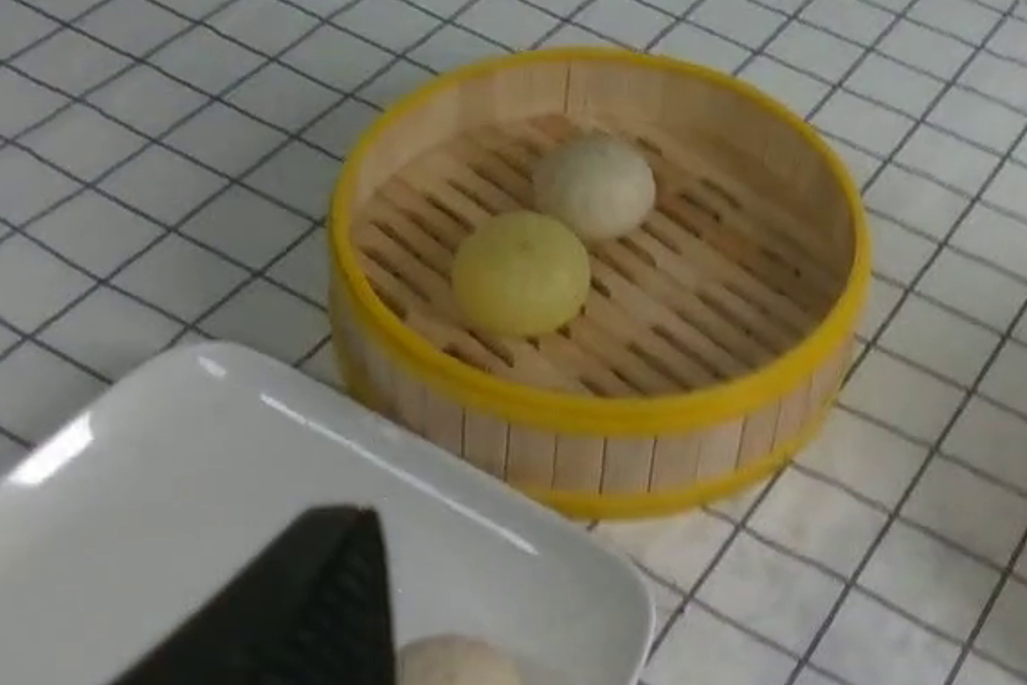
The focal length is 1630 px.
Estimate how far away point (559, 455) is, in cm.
60.9
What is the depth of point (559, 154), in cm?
71.9
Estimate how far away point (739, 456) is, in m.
0.632
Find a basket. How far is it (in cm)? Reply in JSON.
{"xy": [640, 411], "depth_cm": 59.6}
